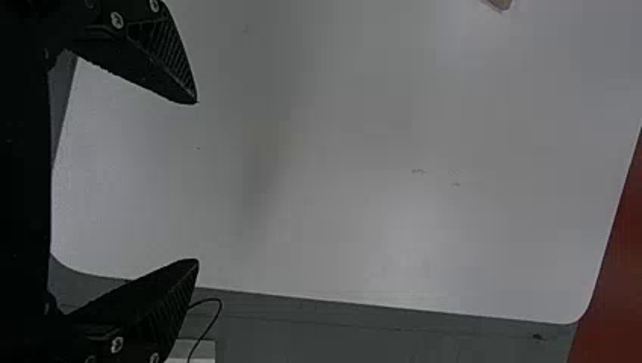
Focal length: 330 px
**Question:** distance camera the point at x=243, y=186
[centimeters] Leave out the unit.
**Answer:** 26.6

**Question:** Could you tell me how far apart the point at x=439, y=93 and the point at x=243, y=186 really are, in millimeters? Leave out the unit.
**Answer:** 205

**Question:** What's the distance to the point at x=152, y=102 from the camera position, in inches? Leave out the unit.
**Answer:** 9.4

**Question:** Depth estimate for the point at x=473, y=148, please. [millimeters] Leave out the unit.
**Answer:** 340

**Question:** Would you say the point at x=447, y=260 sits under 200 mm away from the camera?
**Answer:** nope

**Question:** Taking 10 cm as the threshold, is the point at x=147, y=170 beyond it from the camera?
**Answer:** yep

